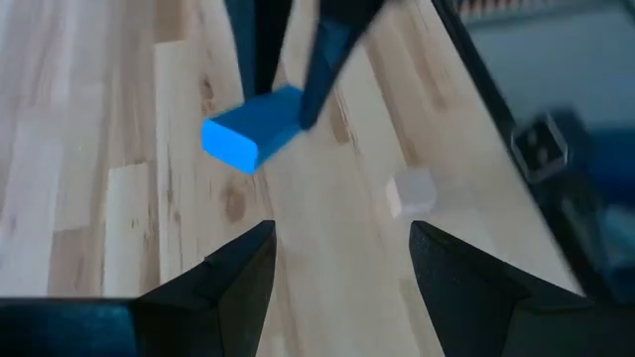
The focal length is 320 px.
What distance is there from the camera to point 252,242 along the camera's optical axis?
0.283 ft

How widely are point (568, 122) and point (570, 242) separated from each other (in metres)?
0.10

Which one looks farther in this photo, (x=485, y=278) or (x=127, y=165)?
(x=127, y=165)

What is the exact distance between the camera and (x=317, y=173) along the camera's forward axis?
28.7 cm

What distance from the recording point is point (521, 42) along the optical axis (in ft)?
1.13

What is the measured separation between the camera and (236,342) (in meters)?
0.07

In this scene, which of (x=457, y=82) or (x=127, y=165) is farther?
(x=457, y=82)

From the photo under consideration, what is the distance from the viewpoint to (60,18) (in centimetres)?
36.7

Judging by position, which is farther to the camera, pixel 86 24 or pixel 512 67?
pixel 86 24

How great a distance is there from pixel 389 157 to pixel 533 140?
0.12m

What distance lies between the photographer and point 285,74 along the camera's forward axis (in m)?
0.33

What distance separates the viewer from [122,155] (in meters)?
0.30

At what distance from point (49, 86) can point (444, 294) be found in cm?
41.8

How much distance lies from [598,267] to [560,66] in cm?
20.4

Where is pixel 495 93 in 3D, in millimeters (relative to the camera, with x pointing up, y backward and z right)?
(87, -316, 174)

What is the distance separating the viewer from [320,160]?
11.48 inches

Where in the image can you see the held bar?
(252,129)

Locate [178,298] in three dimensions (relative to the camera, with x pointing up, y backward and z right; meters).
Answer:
(-0.021, -0.058, -0.026)
